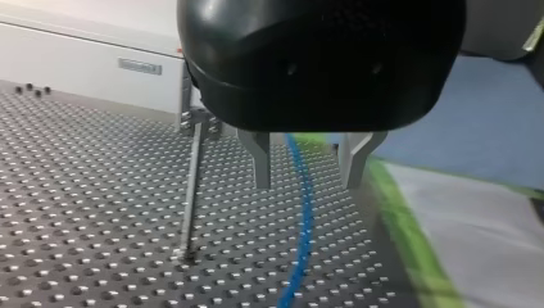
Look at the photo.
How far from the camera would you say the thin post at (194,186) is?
29.4 cm
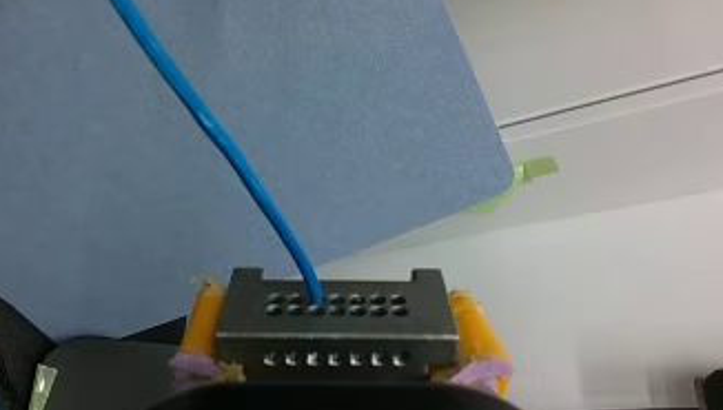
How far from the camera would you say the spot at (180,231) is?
78.3 cm
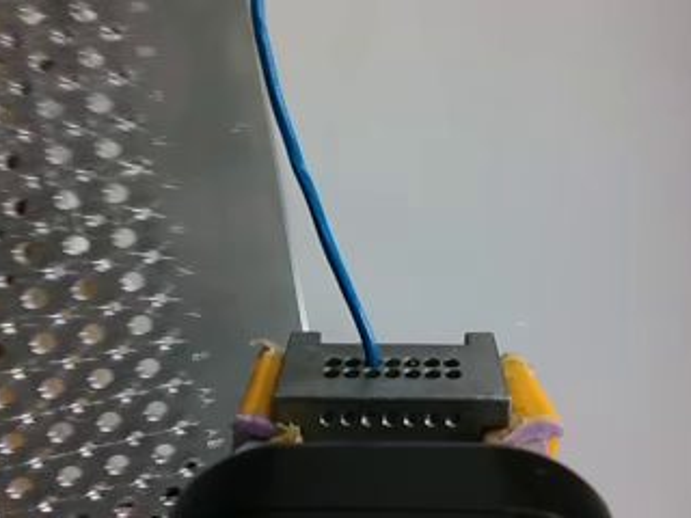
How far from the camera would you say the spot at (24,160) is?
28.9 cm
